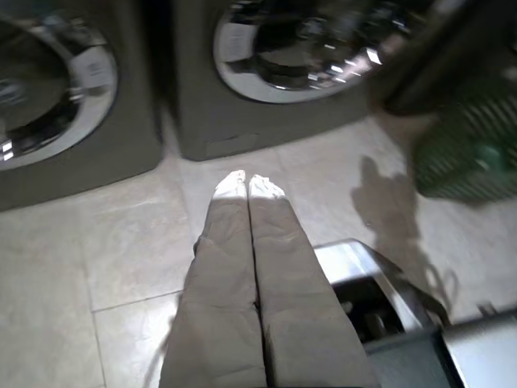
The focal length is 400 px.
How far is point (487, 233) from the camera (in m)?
1.280
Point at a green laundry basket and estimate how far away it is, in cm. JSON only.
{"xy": [512, 143], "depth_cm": 114.4}
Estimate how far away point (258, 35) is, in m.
0.756
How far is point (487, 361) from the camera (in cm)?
26.5
